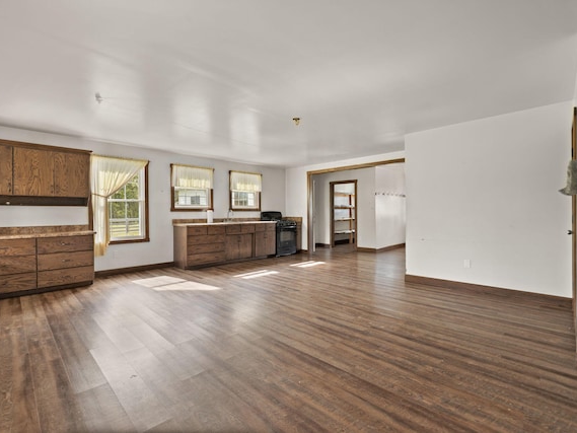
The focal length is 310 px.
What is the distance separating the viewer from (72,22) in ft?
6.58

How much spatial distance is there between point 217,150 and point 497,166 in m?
4.69

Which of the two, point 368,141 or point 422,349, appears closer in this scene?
point 422,349

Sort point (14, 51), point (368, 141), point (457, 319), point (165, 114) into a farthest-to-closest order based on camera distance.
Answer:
1. point (368, 141)
2. point (165, 114)
3. point (457, 319)
4. point (14, 51)

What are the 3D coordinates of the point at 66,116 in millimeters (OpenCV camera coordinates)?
(-2906, -1311, 3929)

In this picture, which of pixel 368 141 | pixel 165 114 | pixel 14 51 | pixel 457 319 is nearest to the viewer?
pixel 14 51

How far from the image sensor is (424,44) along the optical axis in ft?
7.72

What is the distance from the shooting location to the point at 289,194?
8.72 m

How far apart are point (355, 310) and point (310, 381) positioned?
1.58 m

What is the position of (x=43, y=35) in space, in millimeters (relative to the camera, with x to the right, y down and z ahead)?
(-1766, -1298, 2157)

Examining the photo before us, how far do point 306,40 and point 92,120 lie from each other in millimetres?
3351

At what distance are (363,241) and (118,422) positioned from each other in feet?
25.6

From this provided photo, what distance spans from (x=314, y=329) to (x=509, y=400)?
152cm

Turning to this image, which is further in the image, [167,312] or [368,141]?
[368,141]

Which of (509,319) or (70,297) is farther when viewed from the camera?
(70,297)

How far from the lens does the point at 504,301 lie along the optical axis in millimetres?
3900

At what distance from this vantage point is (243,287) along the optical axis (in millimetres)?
4607

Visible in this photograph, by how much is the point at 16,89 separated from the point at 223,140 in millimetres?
2760

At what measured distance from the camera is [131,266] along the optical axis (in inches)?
225

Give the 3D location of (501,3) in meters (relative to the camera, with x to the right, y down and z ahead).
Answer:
(1.30, -1.30, 1.92)

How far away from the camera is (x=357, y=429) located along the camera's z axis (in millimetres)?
1598

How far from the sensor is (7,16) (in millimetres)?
1936

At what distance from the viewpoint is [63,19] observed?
197 cm
